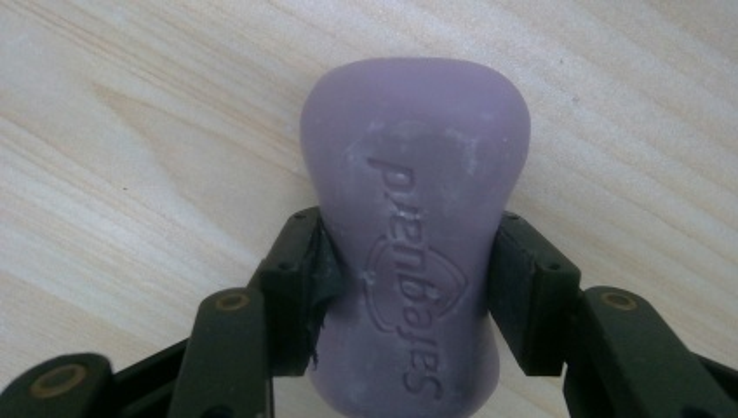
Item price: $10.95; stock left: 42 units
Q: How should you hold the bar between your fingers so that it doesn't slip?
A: Grip it firmly but gently at its narrow middle, since a smooth bar can slide out, especially if wet.
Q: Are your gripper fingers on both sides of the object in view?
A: Yes, there is a gripper finger on either side of it.
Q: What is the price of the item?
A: The item's price is $10.95.
Q: From this vantage point, how far off is the purple soap at (416,216)? Round it. Reply in plain English.
A: Close to 7 cm.
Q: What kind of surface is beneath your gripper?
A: It is a light-coloured surface with a wood grain.
Q: Pick the farther one: the table at (131,131) or point (375,342). Reply in plain English.
A: The table at (131,131) is further away.
